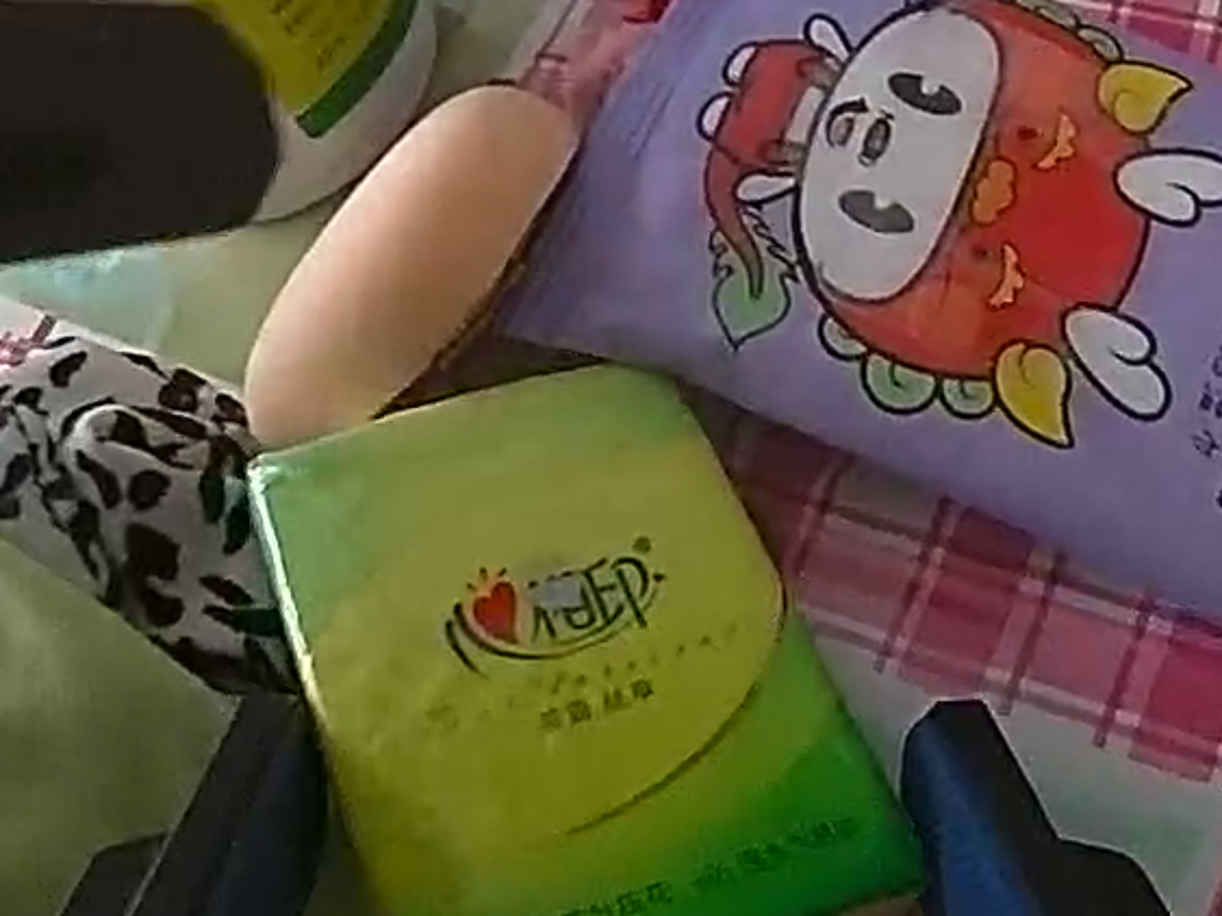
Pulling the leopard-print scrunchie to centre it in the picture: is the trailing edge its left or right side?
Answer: Left.
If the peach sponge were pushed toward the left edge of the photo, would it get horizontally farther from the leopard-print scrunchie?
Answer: No.
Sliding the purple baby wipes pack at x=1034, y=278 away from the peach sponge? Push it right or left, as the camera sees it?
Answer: Right.
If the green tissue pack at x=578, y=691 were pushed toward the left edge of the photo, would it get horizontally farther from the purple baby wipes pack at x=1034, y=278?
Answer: Yes.
